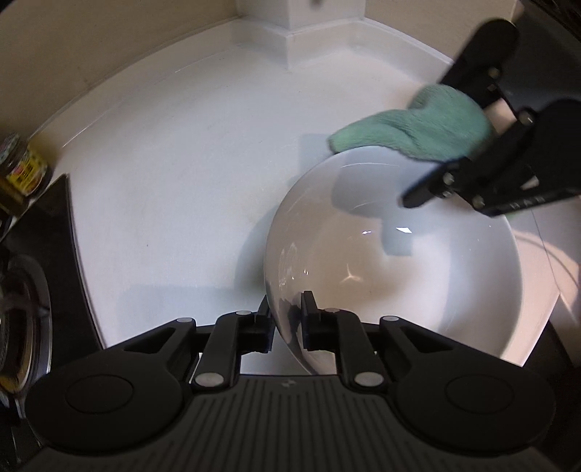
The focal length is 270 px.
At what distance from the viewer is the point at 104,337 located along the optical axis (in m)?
0.187

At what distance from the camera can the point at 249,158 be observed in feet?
0.851

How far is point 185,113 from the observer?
30.1cm

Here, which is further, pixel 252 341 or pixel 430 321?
pixel 430 321

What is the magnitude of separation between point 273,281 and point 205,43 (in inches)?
16.86

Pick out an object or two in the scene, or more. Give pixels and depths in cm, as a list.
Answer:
- white bowl (418, 261): 18.5 cm
- white table (163, 189): 24.9 cm

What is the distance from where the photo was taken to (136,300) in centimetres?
20.2

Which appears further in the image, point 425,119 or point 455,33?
point 455,33

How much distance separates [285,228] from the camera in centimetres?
15.0

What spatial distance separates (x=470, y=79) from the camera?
12.0cm

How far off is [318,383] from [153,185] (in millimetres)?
262

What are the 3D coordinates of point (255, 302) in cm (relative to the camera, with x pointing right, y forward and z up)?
(-2.9, 19.9, -4.5)

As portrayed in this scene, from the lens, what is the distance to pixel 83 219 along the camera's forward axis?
0.241 meters

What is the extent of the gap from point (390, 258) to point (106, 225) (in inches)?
10.61

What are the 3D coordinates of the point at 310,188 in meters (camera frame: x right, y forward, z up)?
(0.009, 0.156, 0.030)

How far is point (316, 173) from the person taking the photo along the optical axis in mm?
153

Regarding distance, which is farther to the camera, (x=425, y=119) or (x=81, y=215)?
(x=81, y=215)

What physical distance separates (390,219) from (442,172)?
0.056 metres
